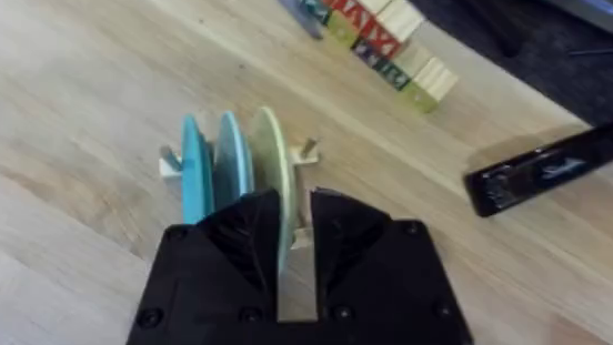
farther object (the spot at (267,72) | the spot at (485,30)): The spot at (485,30)
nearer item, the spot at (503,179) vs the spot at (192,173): The spot at (192,173)
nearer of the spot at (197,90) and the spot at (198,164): The spot at (198,164)
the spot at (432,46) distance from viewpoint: 39 centimeters
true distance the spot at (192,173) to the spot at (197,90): 14 centimeters
